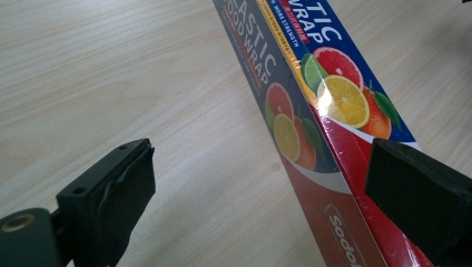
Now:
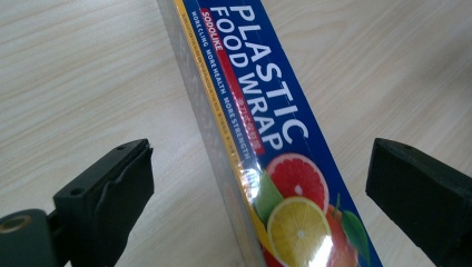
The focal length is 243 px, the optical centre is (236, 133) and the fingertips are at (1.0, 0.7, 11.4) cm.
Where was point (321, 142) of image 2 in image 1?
[353, 48]
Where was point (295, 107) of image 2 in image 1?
[329, 19]
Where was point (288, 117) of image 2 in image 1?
[324, 25]
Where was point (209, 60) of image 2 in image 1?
out of view
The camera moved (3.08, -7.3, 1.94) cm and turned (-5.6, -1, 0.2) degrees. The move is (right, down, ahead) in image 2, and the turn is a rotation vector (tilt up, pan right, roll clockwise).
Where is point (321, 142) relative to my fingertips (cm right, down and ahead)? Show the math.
Match in image 1: (353, 48)
Lens distortion: small
Without the rotation = (353, 48) rotated by (5.6, 1, -0.2) degrees = (363, 19)
Parallax in y = 19 - 142 = -123 px
Pixels from centre = 19 - 133 = -114 px
Depth = (focal length · move down - pixels from centre · move ahead) / parallax = (243 · (-7.3) - (-114) · 1.94) / (-123) = (-1773.9 - (-221.16)) / (-123) = -1552.74 / (-123) = 12.6 cm
Right of the camera = (x - centre x) · depth / focal length = (321 - 236) · 12.6 / 243 = 4.4 cm
Down from the camera = (y - centre y) · depth / focal length = (142 - 133) · 12.6 / 243 = 0.5 cm
From the fingertips = (right, down, depth) - fingertips = (4.4, 0.5, 12.6) - (1.0, 0.7, 11.4) = (3.4, -0.2, 1.2) cm
Between the fingers? maybe
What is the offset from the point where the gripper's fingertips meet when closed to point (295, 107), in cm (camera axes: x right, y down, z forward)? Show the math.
Match in image 1: (329, 19)
Lens distortion: small
Without the rotation = (329, 19) rotated by (5.6, 1, -0.2) degrees = (339, -13)
Parallax in y = -13 - 107 = -120 px
Pixels from centre = -13 - 133 = -146 px
Depth = (focal length · move down - pixels from centre · move ahead) / parallax = (243 · (-7.3) - (-146) · 1.94) / (-120) = (-1773.9 - (-283.24)) / (-120) = -1490.66 / (-120) = 12.4 cm
Right of the camera = (x - centre x) · depth / focal length = (295 - 236) · 12.4 / 243 = 3.0 cm
Down from the camera = (y - centre y) · depth / focal length = (107 - 133) · 12.4 / 243 = -1.3 cm
From the fingertips = (right, down, depth) - fingertips = (3.0, -1.3, 12.4) - (1.0, 0.7, 11.4) = (2.0, -2.0, 1.0) cm
Between the fingers? no
